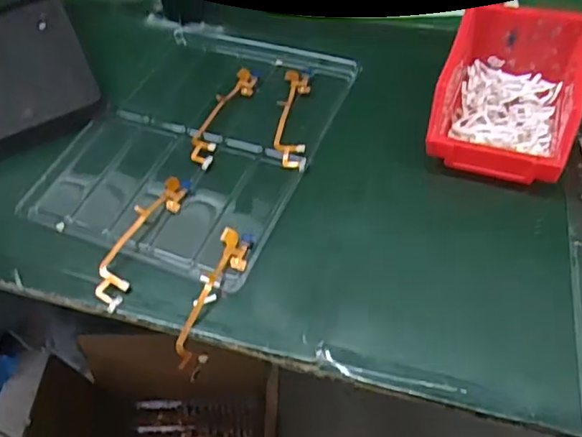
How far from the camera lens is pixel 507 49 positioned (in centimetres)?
51.2

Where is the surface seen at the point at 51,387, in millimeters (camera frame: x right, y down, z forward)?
(-370, 260, 847)

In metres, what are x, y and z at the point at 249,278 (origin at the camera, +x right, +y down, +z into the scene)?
(-0.032, 0.046, 0.423)

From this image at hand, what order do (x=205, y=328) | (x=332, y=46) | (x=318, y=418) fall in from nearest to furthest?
(x=205, y=328) → (x=332, y=46) → (x=318, y=418)

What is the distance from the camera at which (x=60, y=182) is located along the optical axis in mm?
506

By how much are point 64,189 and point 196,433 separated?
23.60 inches

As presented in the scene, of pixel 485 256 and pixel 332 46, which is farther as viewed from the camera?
pixel 332 46

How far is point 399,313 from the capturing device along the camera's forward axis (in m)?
0.393

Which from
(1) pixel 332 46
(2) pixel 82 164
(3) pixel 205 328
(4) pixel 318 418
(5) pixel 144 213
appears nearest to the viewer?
(3) pixel 205 328

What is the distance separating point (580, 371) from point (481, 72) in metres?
0.297

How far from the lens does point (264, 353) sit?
1.276 ft

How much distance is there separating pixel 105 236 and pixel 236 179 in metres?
0.122

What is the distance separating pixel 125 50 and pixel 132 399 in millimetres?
628

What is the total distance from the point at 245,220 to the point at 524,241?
0.221 meters

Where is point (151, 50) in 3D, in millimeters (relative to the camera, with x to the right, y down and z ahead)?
(-159, -191, 624)

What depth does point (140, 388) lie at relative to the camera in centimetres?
97.1

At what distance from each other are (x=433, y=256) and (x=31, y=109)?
42.9 cm

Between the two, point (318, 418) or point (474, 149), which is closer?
point (474, 149)

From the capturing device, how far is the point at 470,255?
41.9 cm

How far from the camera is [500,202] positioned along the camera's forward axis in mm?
444

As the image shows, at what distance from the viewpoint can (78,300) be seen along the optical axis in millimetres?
429

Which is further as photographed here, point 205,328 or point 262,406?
point 262,406

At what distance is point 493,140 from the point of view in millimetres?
472
